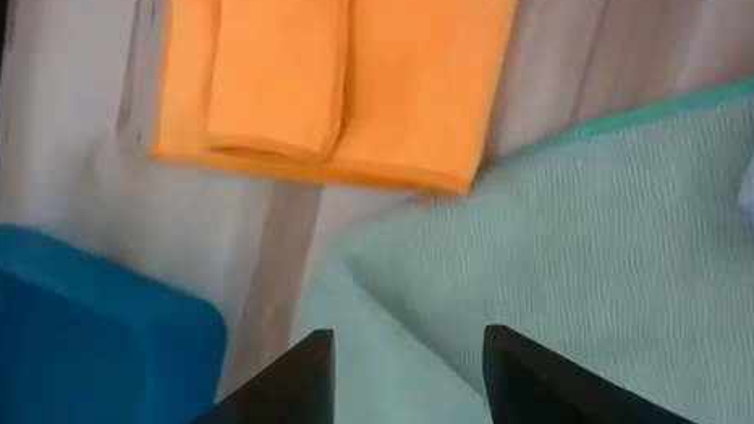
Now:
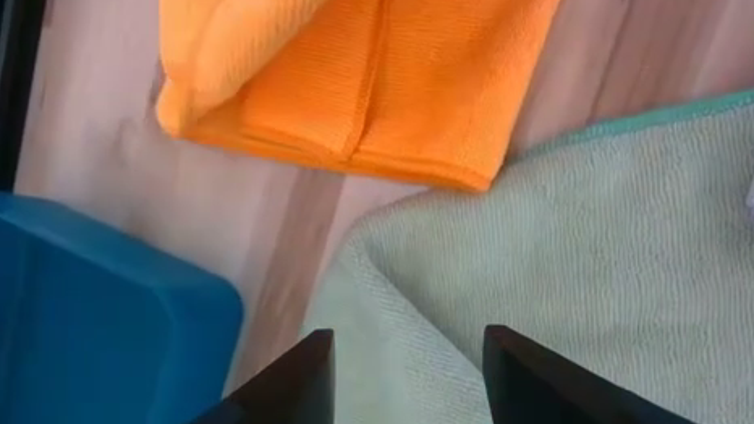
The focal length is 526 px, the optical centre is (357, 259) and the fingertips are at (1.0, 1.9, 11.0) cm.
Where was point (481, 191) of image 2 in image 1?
[461, 197]
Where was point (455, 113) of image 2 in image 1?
[428, 115]
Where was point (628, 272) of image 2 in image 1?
[619, 277]
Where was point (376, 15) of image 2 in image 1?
[341, 12]
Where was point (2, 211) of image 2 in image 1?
out of view
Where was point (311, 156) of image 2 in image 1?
[286, 165]
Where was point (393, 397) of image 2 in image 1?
[382, 414]
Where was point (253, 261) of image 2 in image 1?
[233, 281]
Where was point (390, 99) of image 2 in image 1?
[362, 100]
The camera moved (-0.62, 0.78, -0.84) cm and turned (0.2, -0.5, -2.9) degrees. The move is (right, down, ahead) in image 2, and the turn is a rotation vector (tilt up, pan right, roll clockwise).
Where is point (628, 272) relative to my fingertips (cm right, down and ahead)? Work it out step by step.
Same point in image 1: (619, 277)
Lens distortion: small
Without the rotation = (619, 277) rotated by (-0.2, 0.5, 2.9) degrees = (623, 292)
Parallax in y = 292 - 272 = 20 px
Pixels from centre = 292 - 259 = 33 px
Depth = (focal length · move down - pixels from centre · move ahead) / parallax = (526 · 0.78 - 33 · (-0.84)) / 20 = (410.28 - (-27.72)) / 20 = 438 / 20 = 21.9 cm
Right of the camera = (x - centre x) · depth / focal length = (628 - 357) · 21.9 / 526 = 11.3 cm
Down from the camera = (y - centre y) · depth / focal length = (272 - 259) · 21.9 / 526 = 0.5 cm
Offset = (right, down, depth) - fingertips = (11.3, 0.5, 21.9) - (1.0, 1.9, 11.0) = (10.3, -1.4, 10.9) cm
Between the fingers? no
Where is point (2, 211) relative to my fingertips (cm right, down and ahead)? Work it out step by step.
Same point in image 1: out of view, so can't triangulate
Depth ≈ 25.6 cm
Right of the camera ≈ -17.5 cm
Down from the camera ≈ -2.4 cm
Offset = (right, down, depth) - fingertips = (-17.5, -2.4, 25.6) - (1.0, 1.9, 11.0) = (-18.5, -4.3, 14.6) cm
Between the fingers? no
